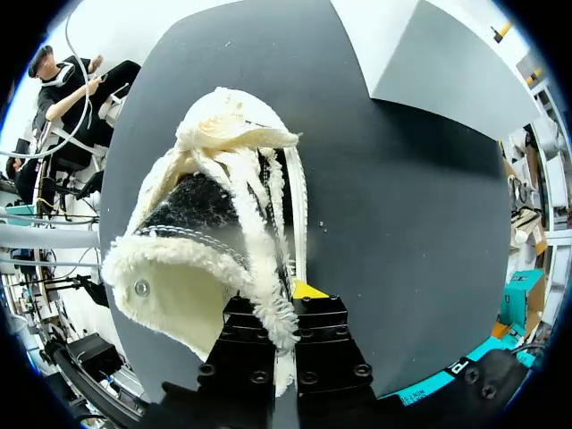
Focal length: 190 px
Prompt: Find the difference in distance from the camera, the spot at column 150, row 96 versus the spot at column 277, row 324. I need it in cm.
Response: Around 12.1 centimeters

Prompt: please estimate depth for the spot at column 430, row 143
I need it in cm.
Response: Around 16.2 centimeters

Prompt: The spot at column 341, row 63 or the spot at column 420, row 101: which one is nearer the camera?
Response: The spot at column 420, row 101

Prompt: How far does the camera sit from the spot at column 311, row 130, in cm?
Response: Around 17.0 centimeters

